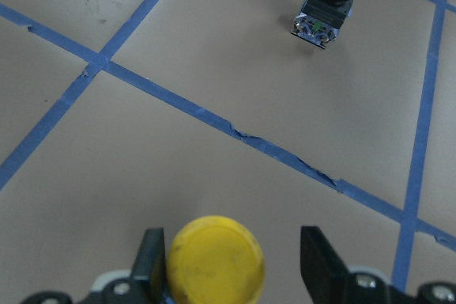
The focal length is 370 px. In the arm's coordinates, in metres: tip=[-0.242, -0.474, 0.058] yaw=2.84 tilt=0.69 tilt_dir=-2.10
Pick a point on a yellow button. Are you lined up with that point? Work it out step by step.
Yellow button: pixel (214, 262)
Spot straight below the gripper: (231, 246)
Error right in the image: about -0.012 m
Error up in the image: about -0.010 m
Image right, in the arm's axes = (cos(yaw), sin(yaw)) = (cos(2.84), sin(2.84)) = (-0.955, 0.297)
Image up, in the arm's axes = (-sin(yaw), cos(yaw)) = (-0.297, -0.955)
Move = error right * image right + error up * image up = -0.012 * (-0.955, 0.297) + (-0.010) * (-0.297, -0.955) = (0.014, 0.006) m
Target = tip + move = (-0.242, -0.474) + (0.014, 0.006) = (-0.228, -0.468) m
Distance to move = sqrt(0.014^2 + 0.006^2) = 0.015 m
Lined up (within 0.02 m)? 0.015 < 0.02, so yes
